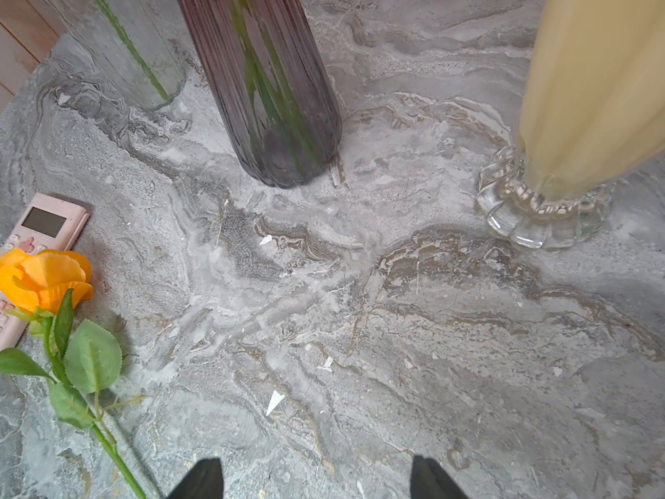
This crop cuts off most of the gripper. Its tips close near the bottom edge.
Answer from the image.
side shift to align with the orange rose (cm; count right as positive):
-24.6
the pink calculator distance (gripper tips) (cm):
40.5
